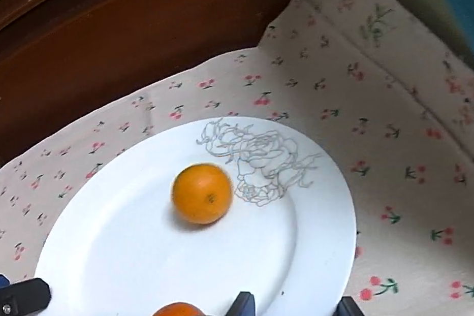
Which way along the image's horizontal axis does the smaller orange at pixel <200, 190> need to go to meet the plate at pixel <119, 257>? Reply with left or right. left
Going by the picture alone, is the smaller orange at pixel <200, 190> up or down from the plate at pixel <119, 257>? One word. up
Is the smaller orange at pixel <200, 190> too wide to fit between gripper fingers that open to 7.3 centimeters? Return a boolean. false
